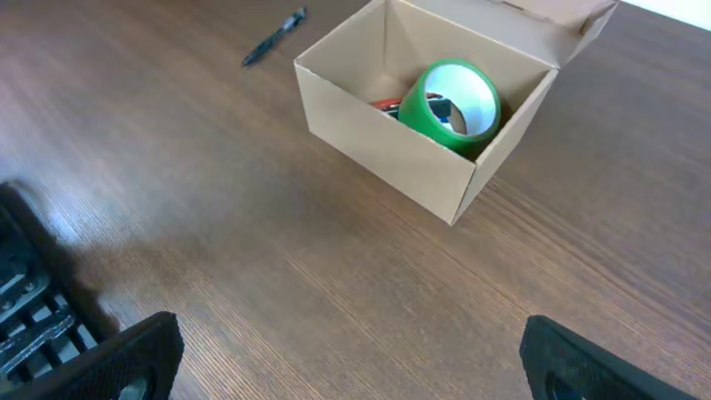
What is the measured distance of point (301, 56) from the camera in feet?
1.094

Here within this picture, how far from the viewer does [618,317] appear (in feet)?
0.987

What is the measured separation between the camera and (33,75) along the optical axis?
19.12 inches

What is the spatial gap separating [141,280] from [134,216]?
7.3 cm

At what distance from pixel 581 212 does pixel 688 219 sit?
98 millimetres

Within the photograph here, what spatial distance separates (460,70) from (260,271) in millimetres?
276

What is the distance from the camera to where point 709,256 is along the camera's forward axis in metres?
0.324

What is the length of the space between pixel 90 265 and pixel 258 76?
28.6 centimetres

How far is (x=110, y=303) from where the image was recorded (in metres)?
0.324

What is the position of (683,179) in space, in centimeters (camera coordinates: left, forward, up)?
(-33.9, 36.5, 2.0)

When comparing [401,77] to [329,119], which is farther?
[401,77]

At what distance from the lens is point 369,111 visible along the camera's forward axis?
0.303 m

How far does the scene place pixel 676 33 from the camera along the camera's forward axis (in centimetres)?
47.5

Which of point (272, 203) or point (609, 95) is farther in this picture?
point (609, 95)

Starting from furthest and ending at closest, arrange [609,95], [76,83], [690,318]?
[76,83] > [609,95] > [690,318]

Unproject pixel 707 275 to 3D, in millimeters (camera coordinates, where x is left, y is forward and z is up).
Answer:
(-313, 315, -67)

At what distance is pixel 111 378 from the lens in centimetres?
6.9

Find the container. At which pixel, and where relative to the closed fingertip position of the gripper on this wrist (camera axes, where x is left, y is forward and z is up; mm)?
(388,161), offset (-34, 249, 70)

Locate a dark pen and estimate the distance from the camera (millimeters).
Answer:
(273, 36), 499 millimeters
